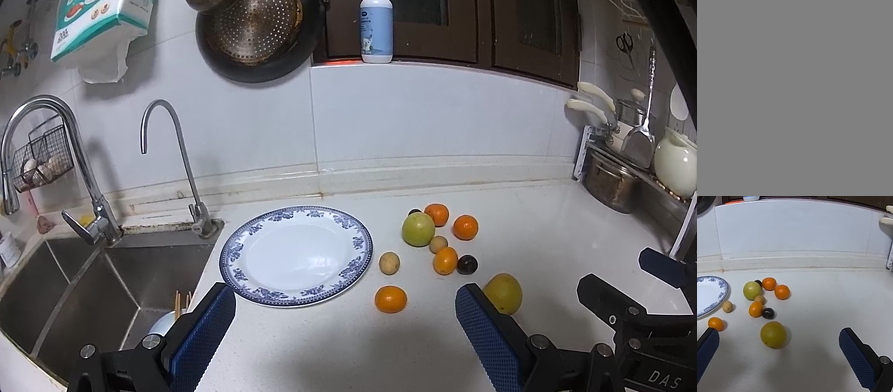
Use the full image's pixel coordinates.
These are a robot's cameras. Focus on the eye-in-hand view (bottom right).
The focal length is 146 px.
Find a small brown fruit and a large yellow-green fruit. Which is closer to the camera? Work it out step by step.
Small brown fruit: pixel (727, 306), depth: about 33.4 cm
Large yellow-green fruit: pixel (773, 334), depth: about 24.1 cm
Depths: 24.1 < 33.4
Closer to the camera: large yellow-green fruit
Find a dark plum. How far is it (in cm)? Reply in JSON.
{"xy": [768, 312], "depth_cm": 31.6}
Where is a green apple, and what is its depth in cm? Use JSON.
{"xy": [752, 290], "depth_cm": 36.8}
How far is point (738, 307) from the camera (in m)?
0.360
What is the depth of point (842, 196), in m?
0.463
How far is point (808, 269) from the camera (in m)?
0.534
